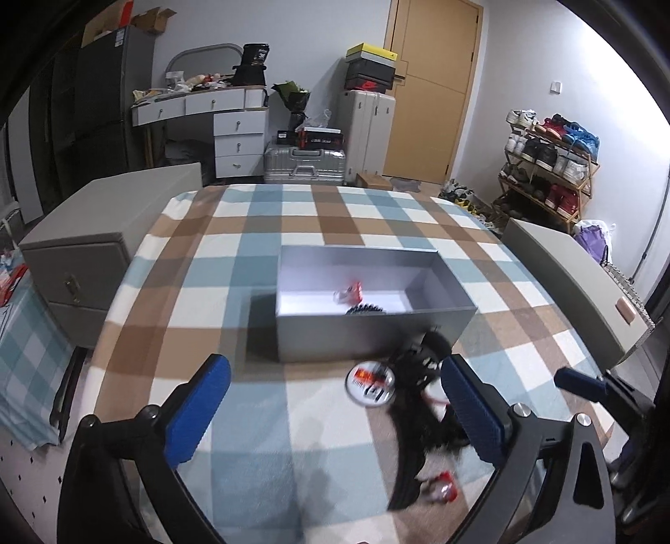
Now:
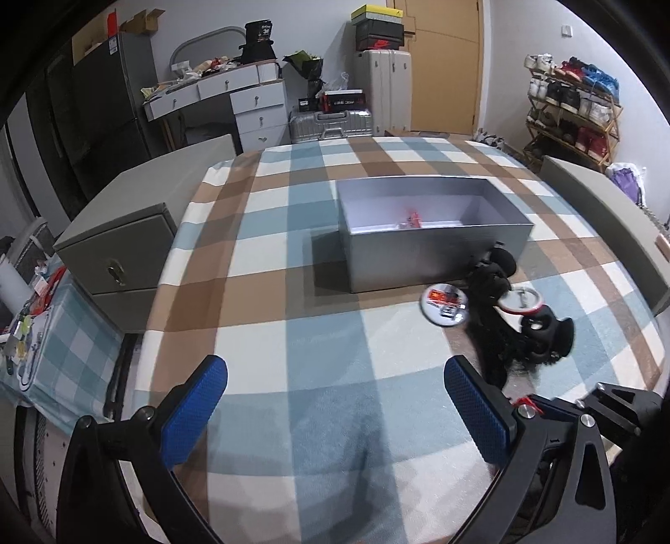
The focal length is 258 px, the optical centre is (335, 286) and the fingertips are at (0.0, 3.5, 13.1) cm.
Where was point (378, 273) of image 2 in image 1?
[305, 349]
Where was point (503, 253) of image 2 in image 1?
[437, 337]
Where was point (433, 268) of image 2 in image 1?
[363, 346]
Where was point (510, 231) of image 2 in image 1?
[448, 315]
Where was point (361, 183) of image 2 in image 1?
[305, 251]
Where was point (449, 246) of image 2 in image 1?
[381, 329]
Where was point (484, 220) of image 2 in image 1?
[428, 296]
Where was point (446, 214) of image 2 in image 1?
[391, 284]
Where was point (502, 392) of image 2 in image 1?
[418, 472]
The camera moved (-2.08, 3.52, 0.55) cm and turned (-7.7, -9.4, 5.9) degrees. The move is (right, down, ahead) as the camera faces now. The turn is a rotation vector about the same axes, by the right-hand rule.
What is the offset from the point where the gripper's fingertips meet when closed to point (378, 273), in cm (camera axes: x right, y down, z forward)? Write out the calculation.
Match in image 1: (305, 349)
Lens distortion: small
Corrected for the turn = (305, 349) rotated by (7.7, 9.4, -5.9) degrees = (352, 314)
Parallax in y = 314 - 273 = 41 px
Pixels from centre = 314 - 286 = 28 px
Depth = (focal length * move down - pixels from centre * move ahead) / parallax = (258 * 3.52 - 28 * 0.55) / 41 = (908.16 - 15.4) / 41 = 892.76 / 41 = 21.8 cm
Right of the camera = (x - centre x) * depth / focal length = (378 - 335) * 21.8 / 258 = 3.6 cm
Down from the camera = (y - centre y) * depth / focal length = (273 - 286) * 21.8 / 258 = -1.1 cm
From the fingertips = (right, down, depth) - fingertips = (3.6, -1.1, 21.8) - (0.0, 3.5, 13.1) = (3.6, -4.6, 8.7) cm
Is that point where the fingertips would close? no
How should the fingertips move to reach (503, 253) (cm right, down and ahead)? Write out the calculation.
Match in image 1: (437, 337)
Lens distortion: too large to triangulate
Depth ≈ 19.1 cm
Right of the camera ≈ 14.7 cm
Down from the camera ≈ -2.9 cm
From the fingertips = (right, down, depth) - fingertips = (14.7, -2.9, 19.1) - (0.0, 3.5, 13.1) = (14.7, -6.4, 6.0) cm
Is that point where the fingertips would close? no
